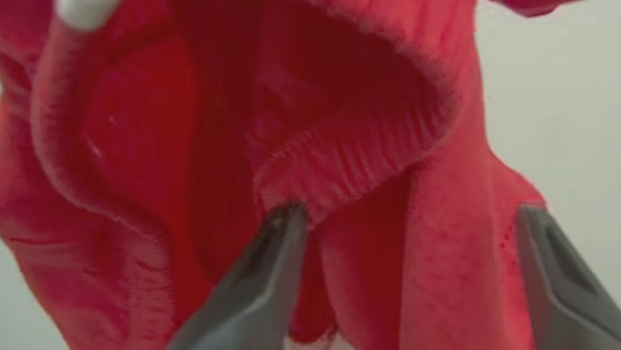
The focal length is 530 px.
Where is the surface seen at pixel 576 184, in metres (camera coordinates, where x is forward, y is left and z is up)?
(0.585, -0.315, -0.011)

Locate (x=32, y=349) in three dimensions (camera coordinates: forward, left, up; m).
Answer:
(0.721, 0.351, -0.223)

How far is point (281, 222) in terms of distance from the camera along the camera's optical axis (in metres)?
0.103

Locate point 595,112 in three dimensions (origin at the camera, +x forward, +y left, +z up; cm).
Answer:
(54.7, -31.8, 7.0)

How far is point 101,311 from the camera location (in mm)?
138

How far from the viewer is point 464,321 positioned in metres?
0.109

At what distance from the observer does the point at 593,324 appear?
0.072 meters

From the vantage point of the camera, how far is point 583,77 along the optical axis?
1.784 feet

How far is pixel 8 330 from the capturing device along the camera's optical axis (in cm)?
68.4

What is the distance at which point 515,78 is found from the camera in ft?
1.919

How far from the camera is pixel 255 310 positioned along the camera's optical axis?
8.4cm

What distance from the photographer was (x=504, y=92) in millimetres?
597
